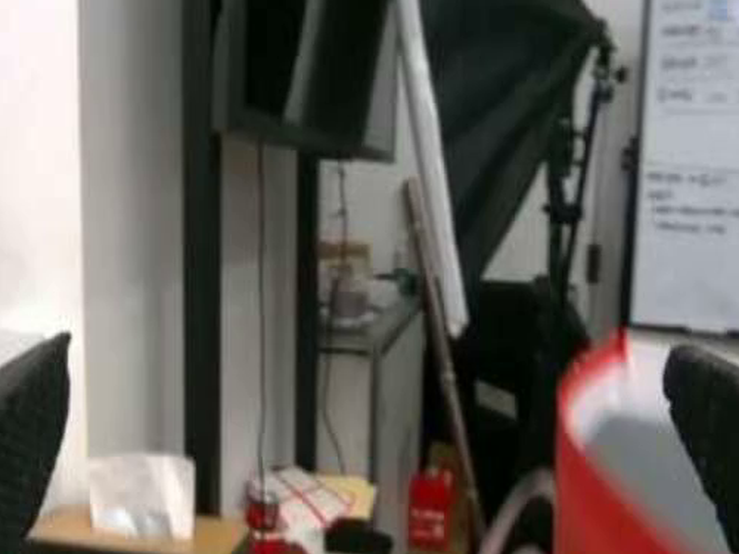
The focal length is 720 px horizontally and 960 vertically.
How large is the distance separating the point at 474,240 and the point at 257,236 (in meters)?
0.38

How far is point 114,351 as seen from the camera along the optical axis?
87.6cm

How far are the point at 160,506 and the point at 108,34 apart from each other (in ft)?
1.37

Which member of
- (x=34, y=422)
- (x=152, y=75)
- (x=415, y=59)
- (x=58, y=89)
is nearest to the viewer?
(x=34, y=422)

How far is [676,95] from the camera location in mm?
2418

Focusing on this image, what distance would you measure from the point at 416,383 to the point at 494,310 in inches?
13.96

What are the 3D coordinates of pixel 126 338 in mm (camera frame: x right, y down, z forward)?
(-315, 60, 897)

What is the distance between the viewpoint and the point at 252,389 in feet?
4.05

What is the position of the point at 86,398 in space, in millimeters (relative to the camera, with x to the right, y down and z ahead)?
(-341, 110, 827)

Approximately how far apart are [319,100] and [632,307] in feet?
5.95

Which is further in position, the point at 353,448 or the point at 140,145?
the point at 353,448

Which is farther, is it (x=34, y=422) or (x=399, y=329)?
(x=399, y=329)

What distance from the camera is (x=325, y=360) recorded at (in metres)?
1.84

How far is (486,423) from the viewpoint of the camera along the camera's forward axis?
2728 millimetres

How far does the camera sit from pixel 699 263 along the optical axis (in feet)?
8.04

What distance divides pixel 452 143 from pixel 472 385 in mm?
1622

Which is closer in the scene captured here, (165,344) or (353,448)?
(165,344)

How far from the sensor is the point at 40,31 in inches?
30.67

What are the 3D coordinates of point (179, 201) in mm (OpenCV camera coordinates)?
(-275, -81, 1014)

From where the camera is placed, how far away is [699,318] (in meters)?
2.48

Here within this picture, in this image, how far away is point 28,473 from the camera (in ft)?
0.33

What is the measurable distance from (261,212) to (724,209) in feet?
5.88

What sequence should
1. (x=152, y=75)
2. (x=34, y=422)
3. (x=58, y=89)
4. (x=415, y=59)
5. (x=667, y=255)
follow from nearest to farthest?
(x=34, y=422)
(x=58, y=89)
(x=152, y=75)
(x=415, y=59)
(x=667, y=255)
